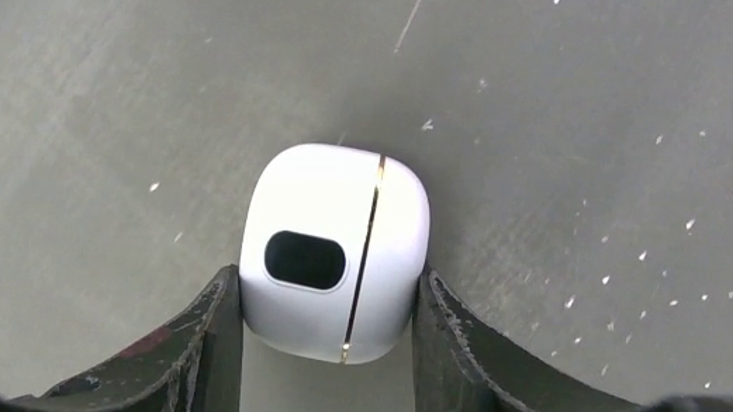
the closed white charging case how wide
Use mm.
43 millimetres

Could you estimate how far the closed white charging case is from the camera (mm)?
126 millimetres

